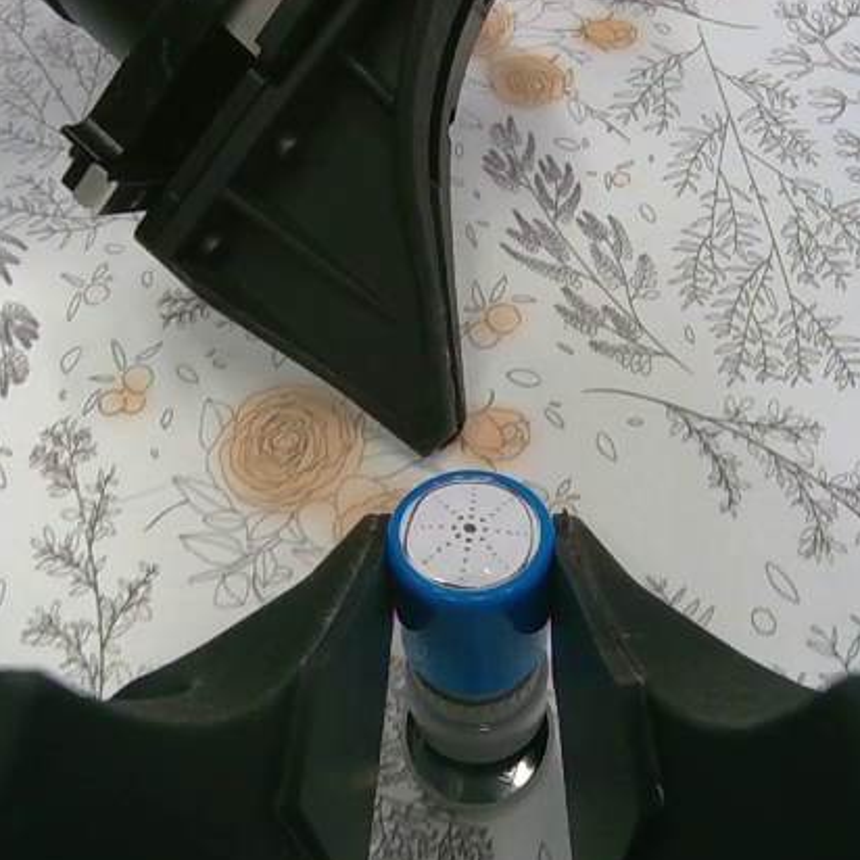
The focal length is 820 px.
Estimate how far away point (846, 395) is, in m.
0.226
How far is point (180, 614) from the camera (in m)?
0.203
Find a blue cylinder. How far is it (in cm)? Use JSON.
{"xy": [472, 531], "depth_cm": 13.1}
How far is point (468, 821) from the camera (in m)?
0.179
